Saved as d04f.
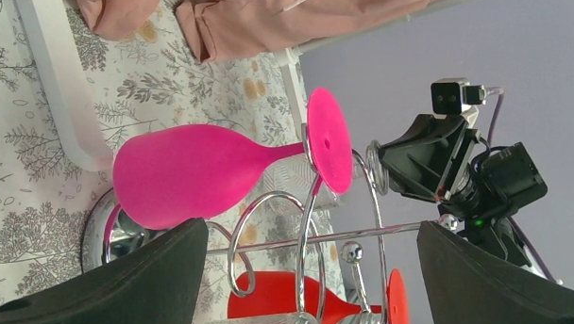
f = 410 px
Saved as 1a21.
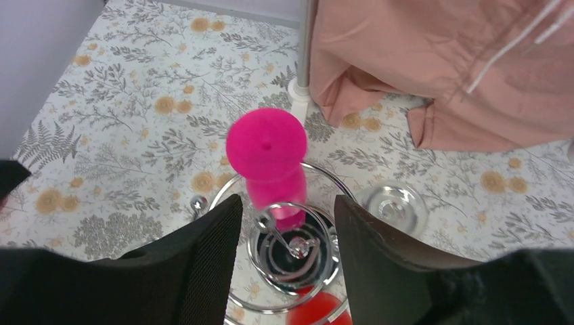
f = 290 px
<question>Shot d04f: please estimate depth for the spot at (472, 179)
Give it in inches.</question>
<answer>The photo places the spot at (472, 179) at a depth of 18.7 inches.</answer>
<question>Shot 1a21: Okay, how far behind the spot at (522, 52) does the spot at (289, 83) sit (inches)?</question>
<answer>The distance from the camera to the spot at (289, 83) minus the distance to the spot at (522, 52) comes out to 8.5 inches.</answer>
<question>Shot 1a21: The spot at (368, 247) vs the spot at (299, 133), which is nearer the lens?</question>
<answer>The spot at (368, 247) and the spot at (299, 133) differ in depth, and the closer of them is the spot at (368, 247).</answer>
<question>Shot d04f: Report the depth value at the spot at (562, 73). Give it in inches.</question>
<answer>The spot at (562, 73) sits 29.8 inches from the camera.</answer>
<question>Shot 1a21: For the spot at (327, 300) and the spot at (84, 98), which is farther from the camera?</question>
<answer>Of the spot at (327, 300) and the spot at (84, 98), the more distant from the viewpoint is the spot at (84, 98).</answer>
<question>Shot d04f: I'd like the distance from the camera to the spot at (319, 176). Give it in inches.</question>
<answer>The spot at (319, 176) has a depth from the camera of 10.6 inches.</answer>
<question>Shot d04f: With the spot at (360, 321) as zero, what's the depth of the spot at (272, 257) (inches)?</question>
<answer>The distance from the camera to the spot at (272, 257) minus the distance to the spot at (360, 321) comes out to 16.0 inches.</answer>
